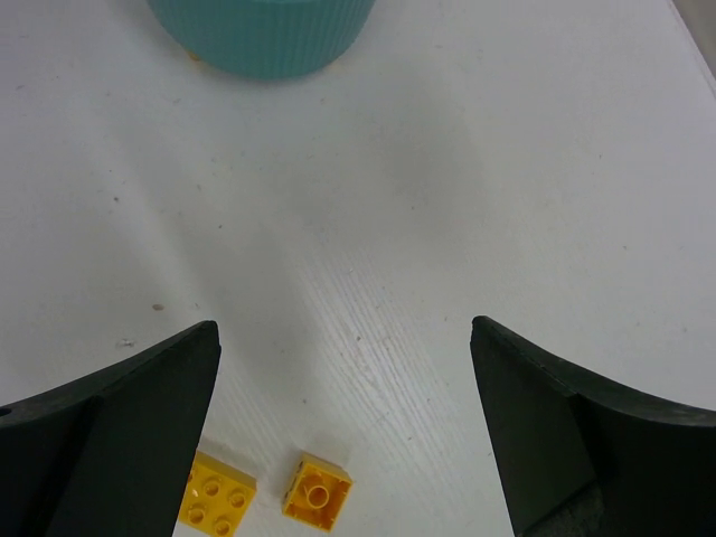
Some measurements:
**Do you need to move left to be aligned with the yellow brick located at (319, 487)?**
Yes

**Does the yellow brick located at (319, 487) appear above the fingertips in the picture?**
No

